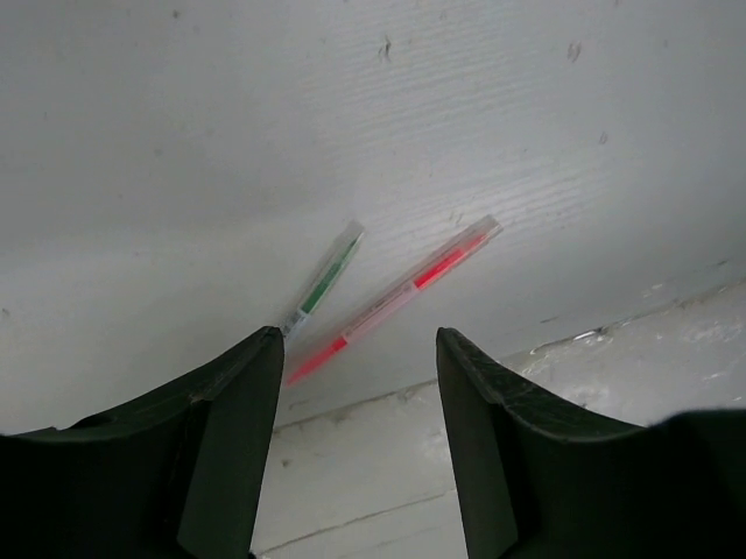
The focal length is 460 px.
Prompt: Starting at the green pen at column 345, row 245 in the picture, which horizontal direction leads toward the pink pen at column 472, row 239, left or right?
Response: Right

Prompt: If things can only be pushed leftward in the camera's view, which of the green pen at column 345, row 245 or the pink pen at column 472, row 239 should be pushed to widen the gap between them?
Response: The green pen

